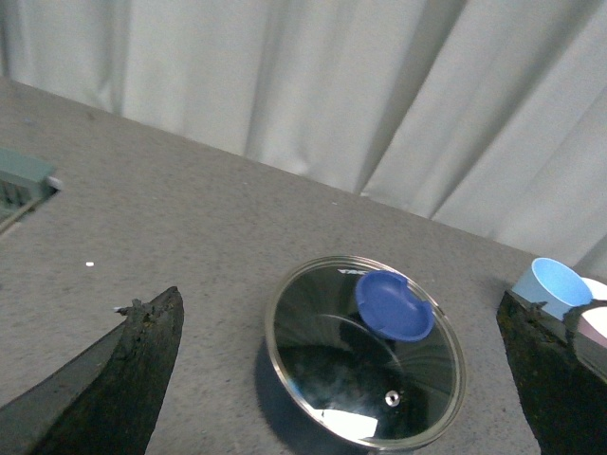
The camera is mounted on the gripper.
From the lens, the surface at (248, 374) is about 35 cm away.
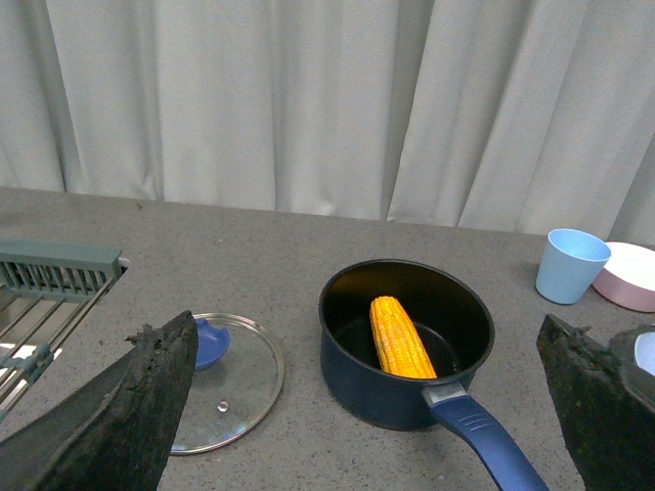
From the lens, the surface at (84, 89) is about 63 cm away.
